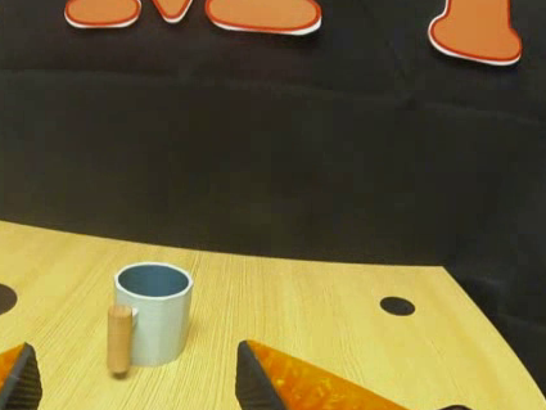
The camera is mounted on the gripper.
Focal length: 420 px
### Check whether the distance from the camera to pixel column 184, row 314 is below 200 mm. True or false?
False.

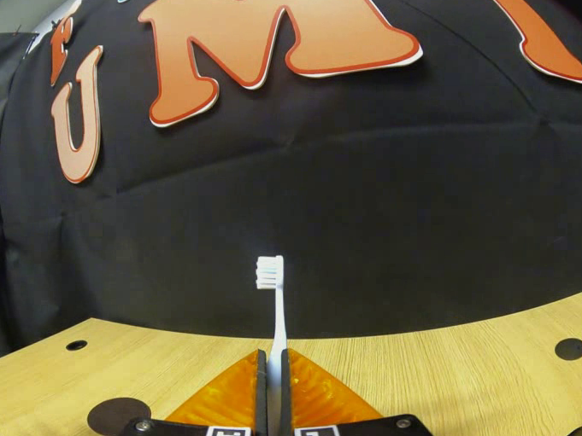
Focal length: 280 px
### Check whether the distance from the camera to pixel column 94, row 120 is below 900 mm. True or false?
True.

